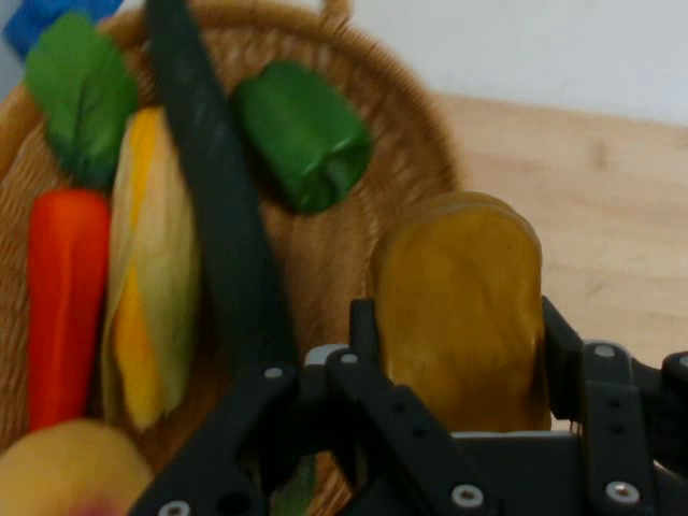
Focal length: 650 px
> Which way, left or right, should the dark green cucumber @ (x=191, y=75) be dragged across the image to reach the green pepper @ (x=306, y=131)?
right
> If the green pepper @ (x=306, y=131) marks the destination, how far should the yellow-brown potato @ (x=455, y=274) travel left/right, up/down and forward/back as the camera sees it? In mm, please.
left: 51mm, up: 77mm, forward: 200mm
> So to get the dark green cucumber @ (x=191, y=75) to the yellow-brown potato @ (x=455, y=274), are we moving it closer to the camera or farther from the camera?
closer
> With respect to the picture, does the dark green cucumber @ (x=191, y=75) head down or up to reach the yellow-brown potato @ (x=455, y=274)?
down
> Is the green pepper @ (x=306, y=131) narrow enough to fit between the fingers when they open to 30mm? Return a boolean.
false
